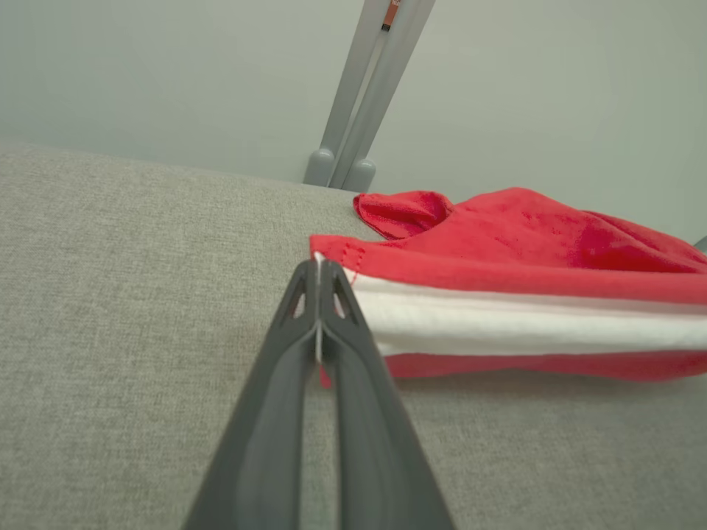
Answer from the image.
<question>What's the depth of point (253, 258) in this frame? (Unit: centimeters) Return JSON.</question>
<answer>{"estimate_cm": 19.0}</answer>
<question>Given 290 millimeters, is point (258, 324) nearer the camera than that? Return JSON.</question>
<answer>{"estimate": true}</answer>
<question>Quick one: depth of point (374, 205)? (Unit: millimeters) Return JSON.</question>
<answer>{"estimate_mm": 260}</answer>
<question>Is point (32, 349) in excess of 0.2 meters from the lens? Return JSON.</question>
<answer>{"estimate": false}</answer>
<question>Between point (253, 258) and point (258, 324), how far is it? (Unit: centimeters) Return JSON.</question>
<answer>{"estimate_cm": 4.3}</answer>
